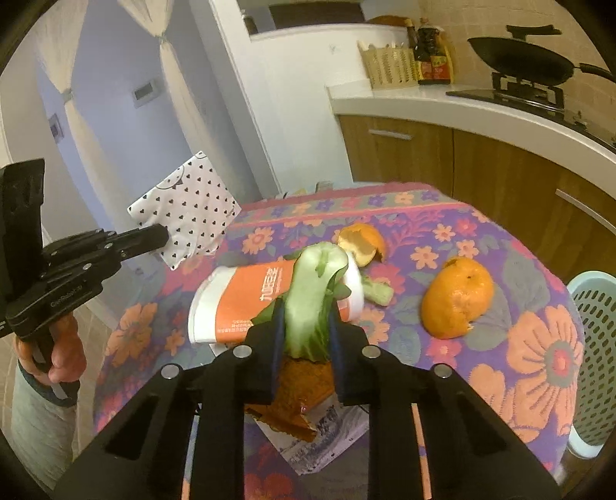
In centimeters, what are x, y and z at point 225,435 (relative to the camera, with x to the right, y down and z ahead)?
(-2.0, 4.7, 4.3)

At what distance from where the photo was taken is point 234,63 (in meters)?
0.437

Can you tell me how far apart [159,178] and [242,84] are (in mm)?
1565

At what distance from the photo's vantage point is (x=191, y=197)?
167 mm

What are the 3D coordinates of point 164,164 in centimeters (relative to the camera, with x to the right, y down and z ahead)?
(-115.9, -69.6, 158.6)

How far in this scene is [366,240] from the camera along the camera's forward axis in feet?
0.740

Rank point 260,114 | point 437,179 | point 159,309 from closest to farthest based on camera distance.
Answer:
point 159,309 < point 437,179 < point 260,114

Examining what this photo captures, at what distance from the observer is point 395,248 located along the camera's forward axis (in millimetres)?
238

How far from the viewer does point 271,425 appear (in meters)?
0.099

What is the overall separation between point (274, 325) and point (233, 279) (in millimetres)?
99

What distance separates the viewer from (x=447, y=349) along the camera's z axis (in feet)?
0.472

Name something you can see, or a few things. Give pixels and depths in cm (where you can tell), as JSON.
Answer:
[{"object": "pale green vegetable leaf", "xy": [312, 296], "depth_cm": 11.1}, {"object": "pale blue basket", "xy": [595, 346]}, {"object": "orange-and-white paper cup", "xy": [246, 304], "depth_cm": 15.3}, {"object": "white napkin", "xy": [188, 211], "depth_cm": 16.7}, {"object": "flowered tablecloth", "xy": [501, 346]}]

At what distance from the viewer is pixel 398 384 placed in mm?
61

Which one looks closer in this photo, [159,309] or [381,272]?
[381,272]

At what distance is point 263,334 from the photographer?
0.290ft

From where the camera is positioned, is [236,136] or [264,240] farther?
[236,136]

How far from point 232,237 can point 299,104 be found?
0.457 meters

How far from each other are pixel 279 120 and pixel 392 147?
0.308 metres
